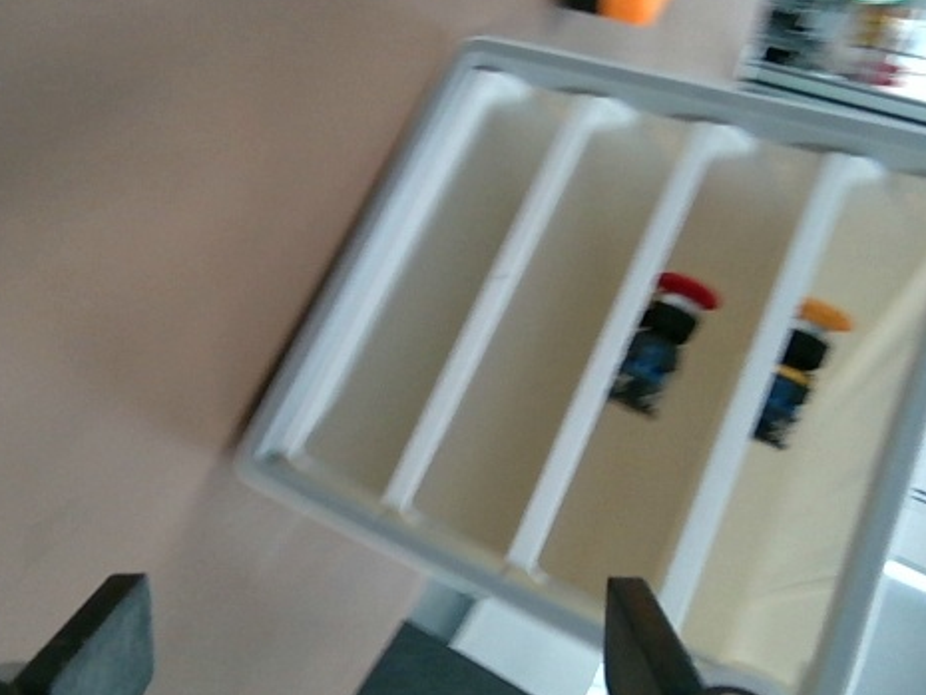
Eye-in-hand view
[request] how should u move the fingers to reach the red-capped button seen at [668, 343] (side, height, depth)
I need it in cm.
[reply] Head 13.9 centimeters right, 3.3 centimeters up and 25.2 centimeters forward.
